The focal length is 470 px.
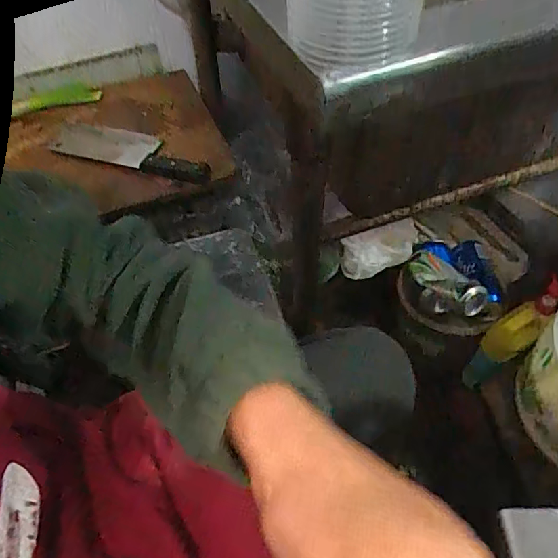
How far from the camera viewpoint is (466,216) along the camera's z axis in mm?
1009

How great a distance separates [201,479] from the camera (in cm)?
46.7

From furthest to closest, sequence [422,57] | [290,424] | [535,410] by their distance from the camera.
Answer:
[535,410] > [422,57] > [290,424]

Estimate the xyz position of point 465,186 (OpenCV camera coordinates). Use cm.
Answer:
(24.7, -12.2, 62.8)

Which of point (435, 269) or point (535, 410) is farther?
point (435, 269)

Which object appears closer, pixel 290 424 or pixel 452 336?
pixel 290 424

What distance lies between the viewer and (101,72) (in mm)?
864

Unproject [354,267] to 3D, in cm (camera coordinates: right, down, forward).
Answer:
(14.7, -2.2, 92.3)

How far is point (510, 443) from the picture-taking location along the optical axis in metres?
0.527

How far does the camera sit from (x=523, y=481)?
1.678 ft

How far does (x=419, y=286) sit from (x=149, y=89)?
1.981 feet

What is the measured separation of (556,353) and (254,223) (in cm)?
54.7

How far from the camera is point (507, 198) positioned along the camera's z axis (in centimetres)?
94.0

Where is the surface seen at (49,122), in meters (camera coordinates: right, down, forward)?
(-0.407, -0.277, 0.841)

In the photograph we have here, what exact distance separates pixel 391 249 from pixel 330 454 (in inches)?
29.69

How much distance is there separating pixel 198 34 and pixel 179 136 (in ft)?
0.564

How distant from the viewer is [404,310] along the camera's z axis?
0.941 metres

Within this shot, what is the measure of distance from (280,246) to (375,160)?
0.848 ft

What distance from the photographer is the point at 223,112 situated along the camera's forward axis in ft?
2.872

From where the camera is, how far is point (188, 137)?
2.529 feet

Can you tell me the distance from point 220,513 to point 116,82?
75.1 cm

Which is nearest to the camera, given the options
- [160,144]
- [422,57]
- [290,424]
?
[290,424]
